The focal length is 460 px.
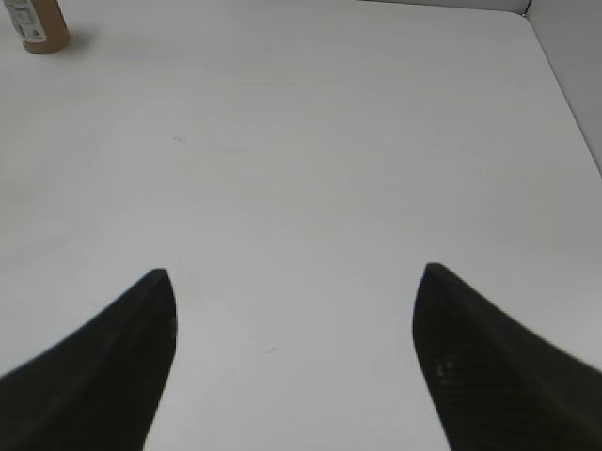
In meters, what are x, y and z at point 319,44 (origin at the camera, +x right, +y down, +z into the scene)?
(0.019, -0.193, 0.545)

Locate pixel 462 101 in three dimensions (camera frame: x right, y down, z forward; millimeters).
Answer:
(168, -114, 491)

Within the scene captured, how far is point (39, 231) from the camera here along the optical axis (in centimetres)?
36.7

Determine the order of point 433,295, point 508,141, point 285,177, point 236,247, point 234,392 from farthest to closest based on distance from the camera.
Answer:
point 508,141, point 285,177, point 236,247, point 234,392, point 433,295

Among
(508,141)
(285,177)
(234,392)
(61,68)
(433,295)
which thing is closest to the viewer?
(433,295)

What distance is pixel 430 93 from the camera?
49.6cm

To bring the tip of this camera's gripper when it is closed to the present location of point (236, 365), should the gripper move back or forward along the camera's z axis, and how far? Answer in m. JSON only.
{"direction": "forward", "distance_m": 0.187}

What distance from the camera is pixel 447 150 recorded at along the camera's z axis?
1.453ft

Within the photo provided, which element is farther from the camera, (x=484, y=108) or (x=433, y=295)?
(x=484, y=108)

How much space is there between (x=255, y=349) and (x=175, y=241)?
111 mm

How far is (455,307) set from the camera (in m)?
0.10

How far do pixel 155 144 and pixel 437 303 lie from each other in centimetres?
37.7

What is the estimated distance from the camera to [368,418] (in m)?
0.29

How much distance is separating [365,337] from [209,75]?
32.6 cm

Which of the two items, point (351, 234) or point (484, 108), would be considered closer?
point (351, 234)

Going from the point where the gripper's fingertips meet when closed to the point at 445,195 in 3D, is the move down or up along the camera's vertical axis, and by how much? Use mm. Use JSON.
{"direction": "up", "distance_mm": 36}

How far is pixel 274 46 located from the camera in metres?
0.54

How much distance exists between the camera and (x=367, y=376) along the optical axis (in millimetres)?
307

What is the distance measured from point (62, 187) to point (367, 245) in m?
0.26

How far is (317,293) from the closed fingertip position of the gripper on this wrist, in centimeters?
22.6

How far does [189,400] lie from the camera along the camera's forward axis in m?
0.29

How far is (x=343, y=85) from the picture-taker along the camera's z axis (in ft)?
1.64

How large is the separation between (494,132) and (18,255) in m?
0.43

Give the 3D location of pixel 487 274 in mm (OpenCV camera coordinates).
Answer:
(143, 52, 360)

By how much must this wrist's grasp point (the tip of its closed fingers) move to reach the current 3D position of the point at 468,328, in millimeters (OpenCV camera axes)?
(34, -2, -30)

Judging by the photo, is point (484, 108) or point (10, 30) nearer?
point (484, 108)

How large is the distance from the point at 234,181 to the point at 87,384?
340mm
